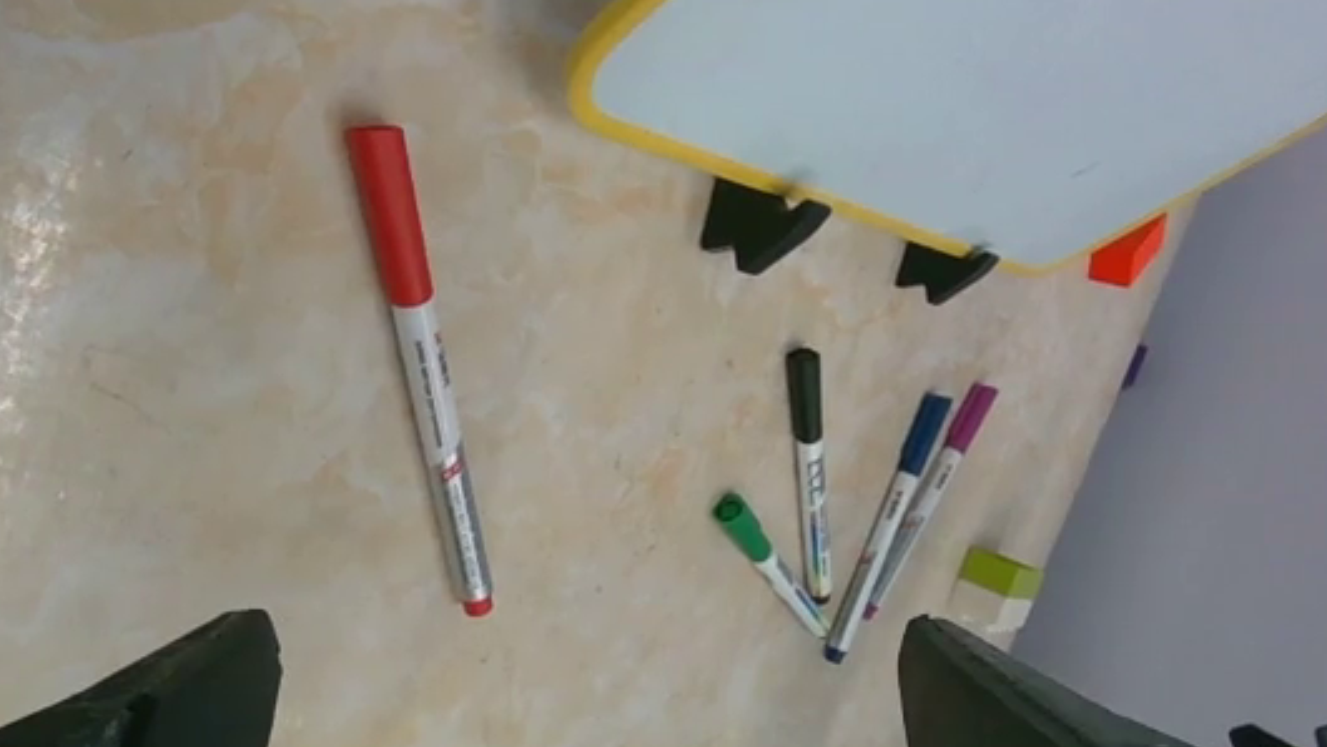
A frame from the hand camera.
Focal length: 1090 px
> If the black clip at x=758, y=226 is handed over to where the red cap at x=372, y=141 sits, which way does it travel in the image, left or right?
left
> Suppose the red cap at x=372, y=141 is dragged straight away from the black clip. Which way does it move in the camera's view, left or right?
left
